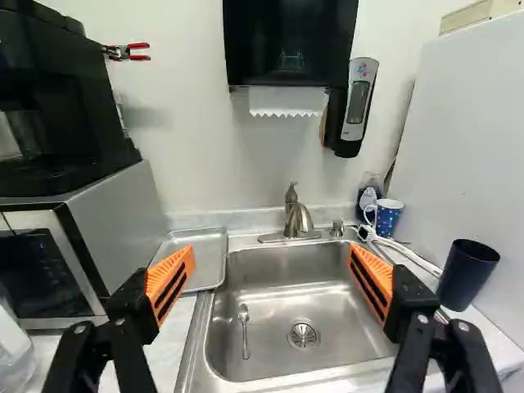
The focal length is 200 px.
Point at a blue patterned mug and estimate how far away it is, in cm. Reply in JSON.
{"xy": [387, 218], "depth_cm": 72.4}
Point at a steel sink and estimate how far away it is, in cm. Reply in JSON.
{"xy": [282, 328], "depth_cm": 67.0}
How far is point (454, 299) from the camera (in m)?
0.47
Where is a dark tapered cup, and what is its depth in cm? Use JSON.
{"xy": [467, 274], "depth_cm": 43.6}
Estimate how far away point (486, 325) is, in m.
0.45
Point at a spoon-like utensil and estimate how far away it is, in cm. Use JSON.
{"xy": [245, 330], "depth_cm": 65.5}
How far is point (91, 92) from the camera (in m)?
0.42
